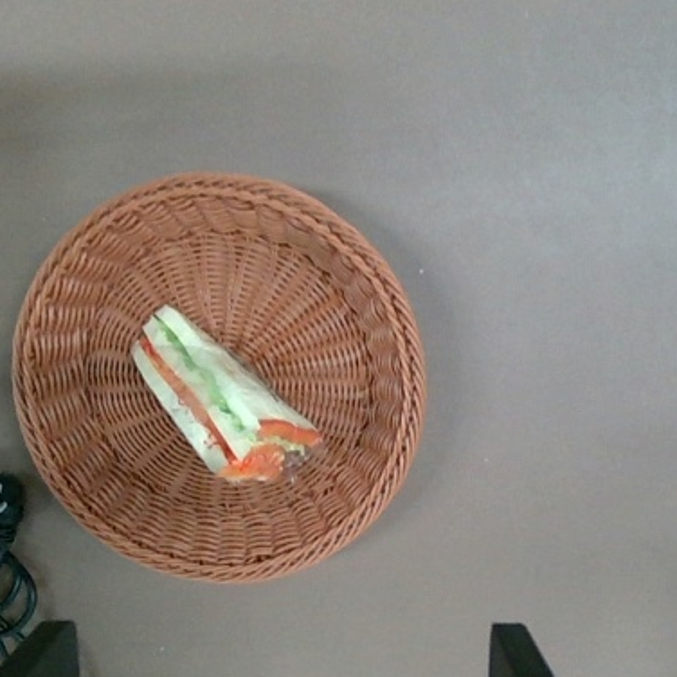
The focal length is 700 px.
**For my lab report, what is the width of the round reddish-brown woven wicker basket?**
29.2 centimeters

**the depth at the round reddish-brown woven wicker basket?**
48.2 centimeters

